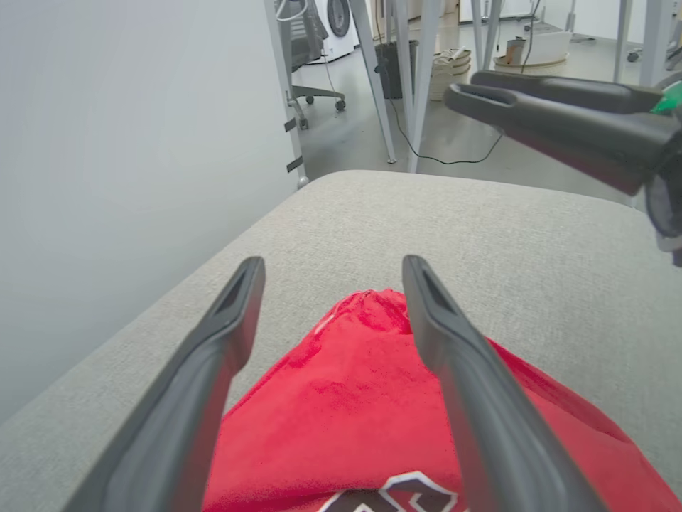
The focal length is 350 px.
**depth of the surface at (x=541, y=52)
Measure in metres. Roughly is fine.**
Looks like 2.28 m.

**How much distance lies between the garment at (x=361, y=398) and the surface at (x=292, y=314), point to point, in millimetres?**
approx 121 mm

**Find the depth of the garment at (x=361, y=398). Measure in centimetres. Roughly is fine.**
23 cm from the camera.

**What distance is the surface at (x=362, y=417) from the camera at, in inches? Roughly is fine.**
Depth: 9 in.

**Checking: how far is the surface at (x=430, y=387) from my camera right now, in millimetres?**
I'd estimate 231 mm.

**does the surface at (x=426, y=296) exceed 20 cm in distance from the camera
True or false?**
False

